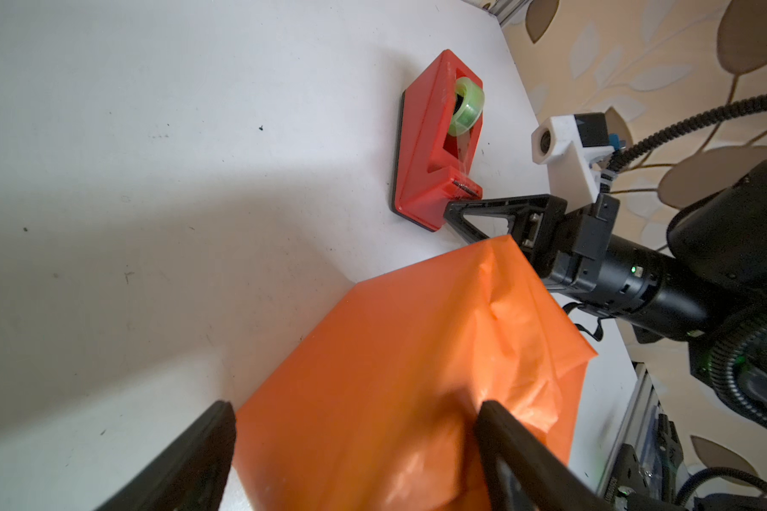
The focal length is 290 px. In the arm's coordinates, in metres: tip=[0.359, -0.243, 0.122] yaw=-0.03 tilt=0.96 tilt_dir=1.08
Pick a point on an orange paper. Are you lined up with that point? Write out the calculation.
Orange paper: pixel (413, 376)
Going straight down, the gripper lands at: (265, 398)
Gap right in the image: about 0.021 m
Gap up in the image: about 0.013 m
Image right, in the arm's axes = (cos(yaw), sin(yaw)) = (cos(-0.03), sin(-0.03)) = (1.000, -0.030)
Image up, in the arm's axes = (-sin(yaw), cos(yaw)) = (0.030, 1.000)
Move = gap right * image right + gap up * image up = 0.021 * (1.000, -0.030) + 0.013 * (0.030, 1.000) = (0.021, 0.012) m
Target = tip + move = (0.359, -0.243) + (0.021, 0.012) = (0.380, -0.231) m
Distance to move = sqrt(0.021^2 + 0.012^2) = 0.024 m
Lined up (within 0.02 m)? 0.024 >= 0.02, so no
